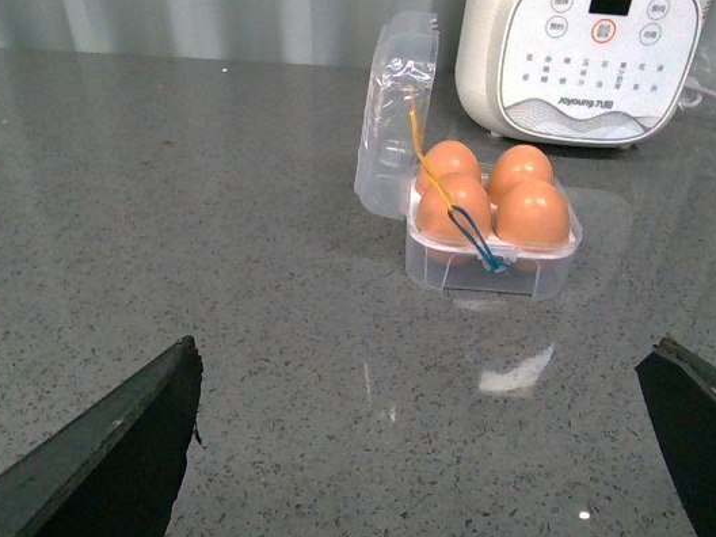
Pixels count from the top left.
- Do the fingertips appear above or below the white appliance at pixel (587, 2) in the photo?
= below
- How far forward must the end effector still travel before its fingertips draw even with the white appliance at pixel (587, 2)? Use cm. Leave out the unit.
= 37.9
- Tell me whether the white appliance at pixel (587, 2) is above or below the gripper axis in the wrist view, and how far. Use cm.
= up by 2.3
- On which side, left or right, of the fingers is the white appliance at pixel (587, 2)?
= right
